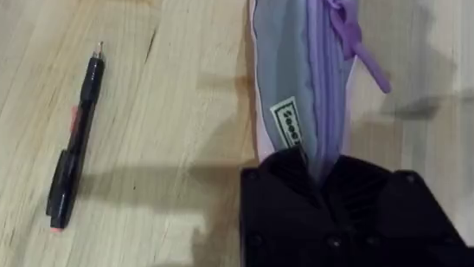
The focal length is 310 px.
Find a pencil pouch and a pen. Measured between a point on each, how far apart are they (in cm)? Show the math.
Pencil pouch: pixel (304, 29), depth ≈ 17.8 cm
Pen: pixel (62, 192), depth ≈ 22.1 cm
Gap across the image ≈ 18.9 cm
Depth gap = 22.1 - 17.8 = 4.3 cm
Distance = sqrt(gap across the image^2 + depth gap^2) = sqrt(18.9^2 + 4.3^2) = 19.4 cm
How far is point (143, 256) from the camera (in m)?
0.227
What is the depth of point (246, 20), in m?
0.280
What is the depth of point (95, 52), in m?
0.255
